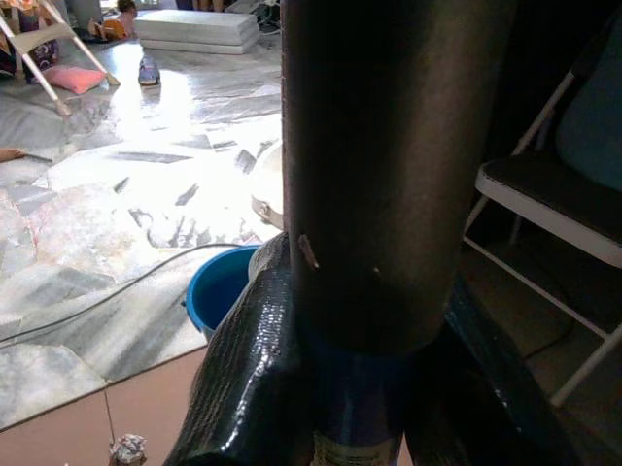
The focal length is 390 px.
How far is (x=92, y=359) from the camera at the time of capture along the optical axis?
97.5cm

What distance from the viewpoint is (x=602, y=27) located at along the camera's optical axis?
928 mm

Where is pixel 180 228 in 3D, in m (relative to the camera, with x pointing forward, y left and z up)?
(1.379, 0.455, -0.002)

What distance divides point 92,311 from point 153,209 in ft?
1.573

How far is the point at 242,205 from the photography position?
4.908 feet

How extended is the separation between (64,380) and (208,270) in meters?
0.447

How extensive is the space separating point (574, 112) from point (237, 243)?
3.287ft

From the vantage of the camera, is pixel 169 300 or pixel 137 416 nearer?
pixel 137 416

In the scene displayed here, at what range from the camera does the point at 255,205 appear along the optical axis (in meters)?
1.457

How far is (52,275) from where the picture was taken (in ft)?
3.900

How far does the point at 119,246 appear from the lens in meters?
1.299

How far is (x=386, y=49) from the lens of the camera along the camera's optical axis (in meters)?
0.054

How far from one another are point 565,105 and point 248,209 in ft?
3.353

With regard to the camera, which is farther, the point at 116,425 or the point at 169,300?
the point at 169,300

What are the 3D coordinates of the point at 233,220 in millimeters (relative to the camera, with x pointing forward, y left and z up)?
(1420, 277, 26)

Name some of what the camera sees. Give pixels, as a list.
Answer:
- held handle [361, 175]

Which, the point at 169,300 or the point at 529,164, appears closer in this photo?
the point at 529,164

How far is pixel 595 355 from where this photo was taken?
849 mm
